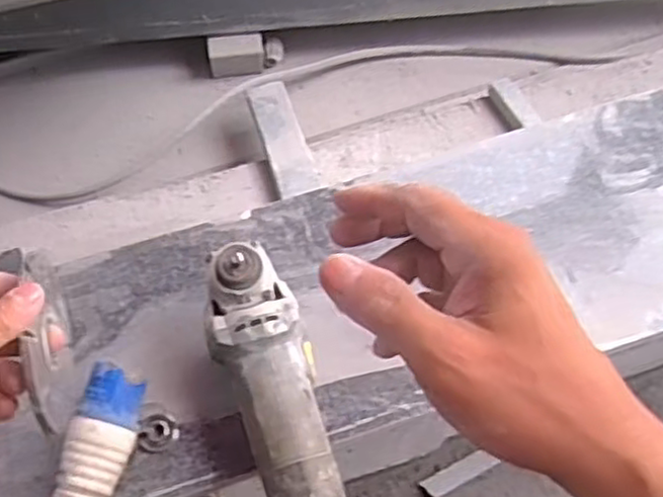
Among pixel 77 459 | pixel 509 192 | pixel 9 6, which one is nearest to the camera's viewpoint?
pixel 77 459

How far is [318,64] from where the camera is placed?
80.3 centimetres

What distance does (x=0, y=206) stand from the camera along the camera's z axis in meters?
0.73

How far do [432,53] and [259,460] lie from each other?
0.53 m

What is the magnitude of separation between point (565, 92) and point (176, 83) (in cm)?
43.0

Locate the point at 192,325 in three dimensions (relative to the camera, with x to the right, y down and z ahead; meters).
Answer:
(-0.116, 0.064, 0.584)

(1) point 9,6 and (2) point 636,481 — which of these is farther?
(1) point 9,6

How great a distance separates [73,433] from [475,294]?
33.9cm

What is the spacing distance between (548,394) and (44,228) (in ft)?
1.82

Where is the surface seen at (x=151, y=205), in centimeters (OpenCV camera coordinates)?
(-18.0, -4.2, 68.8)

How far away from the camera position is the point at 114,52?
807 millimetres

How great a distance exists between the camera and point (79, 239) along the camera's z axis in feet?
2.20

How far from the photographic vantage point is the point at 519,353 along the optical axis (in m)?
0.26

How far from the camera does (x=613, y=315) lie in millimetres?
602

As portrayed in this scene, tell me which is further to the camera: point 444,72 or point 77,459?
point 444,72

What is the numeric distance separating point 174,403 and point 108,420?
0.213 feet

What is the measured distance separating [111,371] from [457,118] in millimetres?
444

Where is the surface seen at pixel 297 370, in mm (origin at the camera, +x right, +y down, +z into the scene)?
(-25, 87, 513)

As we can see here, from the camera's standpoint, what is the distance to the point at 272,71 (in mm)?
807

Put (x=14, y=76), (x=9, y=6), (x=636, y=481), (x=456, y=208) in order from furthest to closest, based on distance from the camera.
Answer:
(x=14, y=76)
(x=9, y=6)
(x=456, y=208)
(x=636, y=481)

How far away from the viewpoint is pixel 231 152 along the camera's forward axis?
2.506ft

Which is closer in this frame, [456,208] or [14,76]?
[456,208]

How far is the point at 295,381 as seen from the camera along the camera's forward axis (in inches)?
20.01
